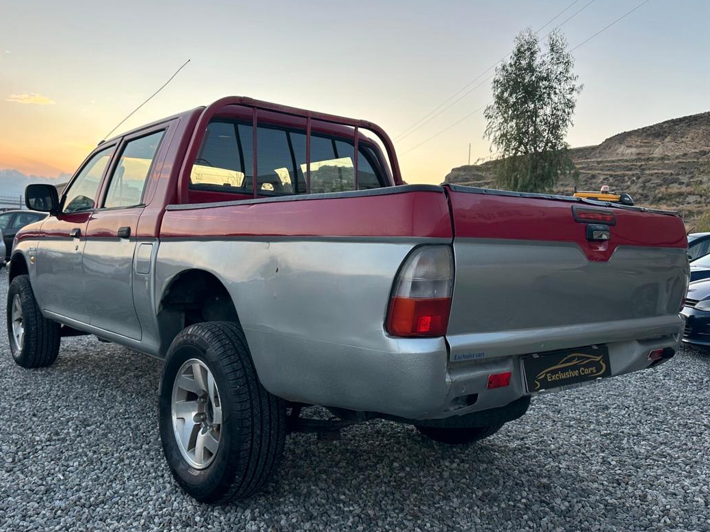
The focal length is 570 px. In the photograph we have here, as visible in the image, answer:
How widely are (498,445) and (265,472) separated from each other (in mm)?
1696

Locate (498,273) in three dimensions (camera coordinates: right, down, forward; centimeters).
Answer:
(52, 3, 210)

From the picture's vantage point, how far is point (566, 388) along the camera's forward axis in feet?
7.90

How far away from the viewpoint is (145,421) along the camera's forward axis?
374 cm

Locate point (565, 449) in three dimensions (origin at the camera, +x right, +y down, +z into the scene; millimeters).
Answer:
(1312, 1150, 3624)

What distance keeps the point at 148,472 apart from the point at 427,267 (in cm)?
204

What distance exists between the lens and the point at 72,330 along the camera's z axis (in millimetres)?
4783

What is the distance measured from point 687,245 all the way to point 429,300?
1668 millimetres

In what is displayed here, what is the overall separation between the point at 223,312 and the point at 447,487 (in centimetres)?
148

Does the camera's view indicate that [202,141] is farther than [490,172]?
No

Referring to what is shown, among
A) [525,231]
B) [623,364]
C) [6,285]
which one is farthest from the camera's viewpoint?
[6,285]

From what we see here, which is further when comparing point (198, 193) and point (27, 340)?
point (27, 340)

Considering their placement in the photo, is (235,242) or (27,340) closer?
(235,242)

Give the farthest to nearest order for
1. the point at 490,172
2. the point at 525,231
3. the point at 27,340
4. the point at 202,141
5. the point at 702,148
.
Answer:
the point at 702,148
the point at 490,172
the point at 27,340
the point at 202,141
the point at 525,231

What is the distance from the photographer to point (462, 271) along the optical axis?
200cm

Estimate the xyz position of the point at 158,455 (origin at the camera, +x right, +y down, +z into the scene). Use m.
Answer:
(-1.13, 1.09, 3.22)

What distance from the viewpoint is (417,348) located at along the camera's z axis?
193cm

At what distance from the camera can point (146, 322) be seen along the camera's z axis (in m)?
3.21

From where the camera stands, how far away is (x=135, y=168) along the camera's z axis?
12.2 ft

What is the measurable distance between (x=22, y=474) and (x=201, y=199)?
1771 millimetres

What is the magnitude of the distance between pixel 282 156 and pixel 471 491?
7.45ft

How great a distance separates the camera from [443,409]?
2034 millimetres

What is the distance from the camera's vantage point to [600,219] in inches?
95.9
